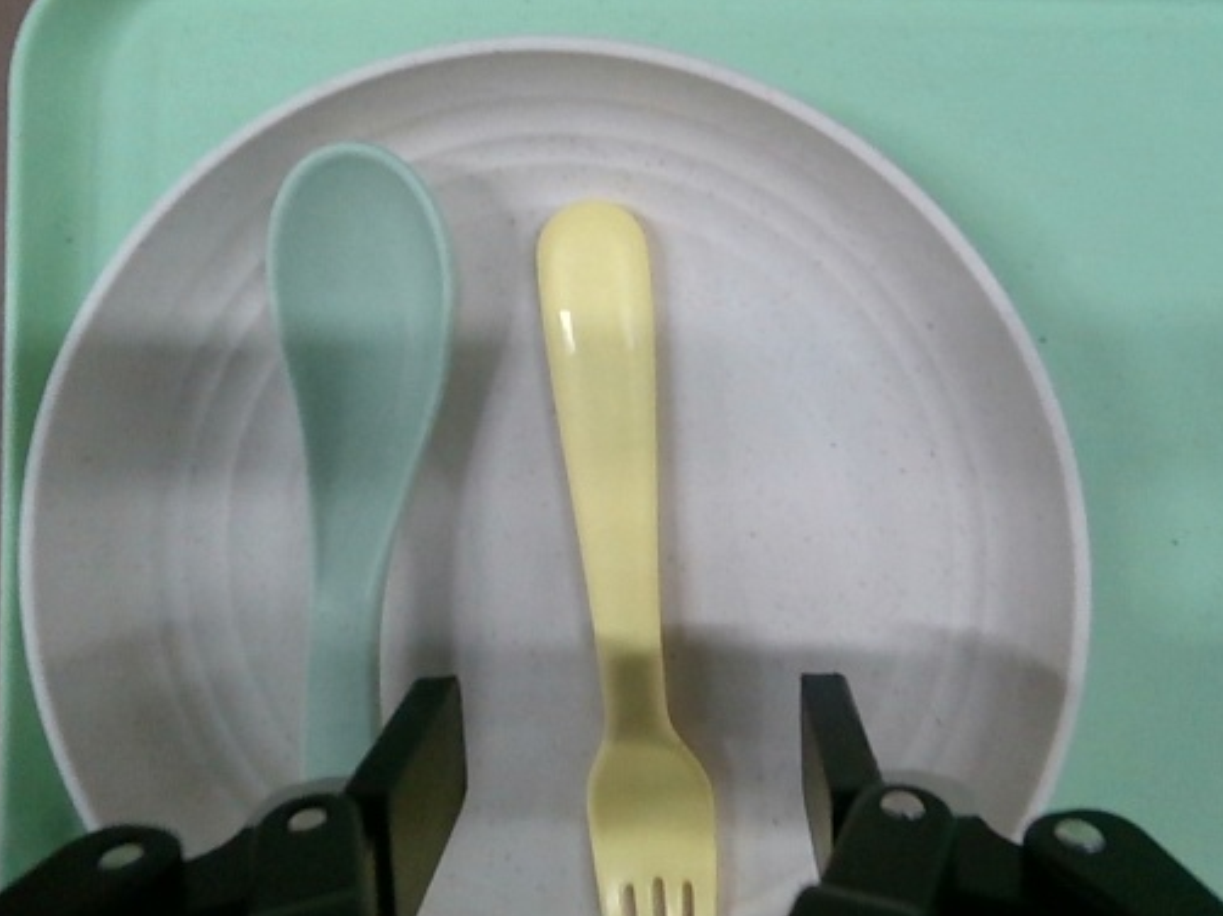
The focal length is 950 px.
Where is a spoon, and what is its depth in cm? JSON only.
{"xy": [359, 271], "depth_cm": 17.7}
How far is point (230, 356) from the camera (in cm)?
18.7
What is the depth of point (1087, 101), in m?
0.19
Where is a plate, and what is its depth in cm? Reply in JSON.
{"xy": [873, 498], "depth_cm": 18.6}
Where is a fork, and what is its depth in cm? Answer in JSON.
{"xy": [651, 797], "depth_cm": 18.3}
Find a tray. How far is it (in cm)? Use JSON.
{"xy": [1192, 140], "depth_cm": 18.4}
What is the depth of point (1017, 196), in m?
0.19
